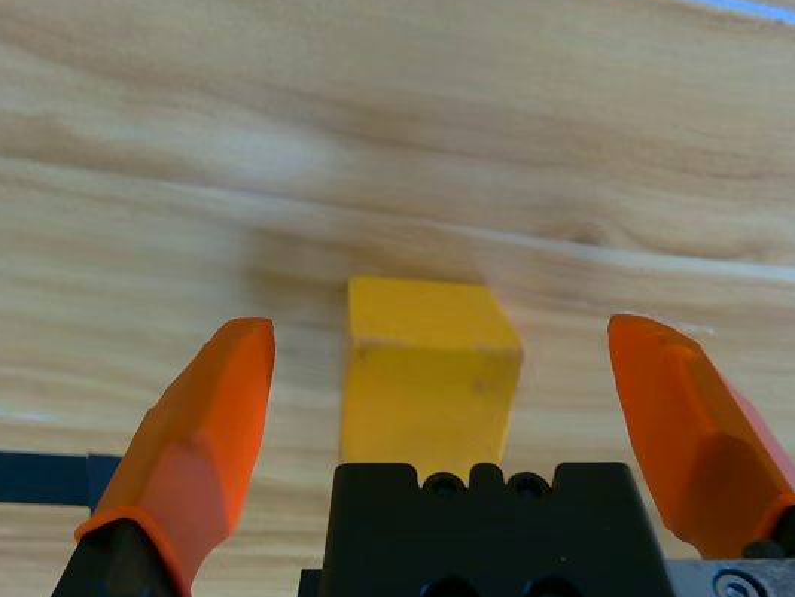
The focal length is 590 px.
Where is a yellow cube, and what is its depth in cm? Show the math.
Location: (435, 355)
Opposite edges: (347, 375), (515, 384)
Size in pixels = sqrt((515 - 347)**2 + (384 - 375)**2) = 168 px
Real size ~ 3.7 cm
Distance = focal length * real size / size in pixels = 590 * 3.7 / 168 = 13.0 cm
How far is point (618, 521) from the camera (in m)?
0.07
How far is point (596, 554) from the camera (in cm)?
7.0
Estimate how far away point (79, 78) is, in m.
0.14
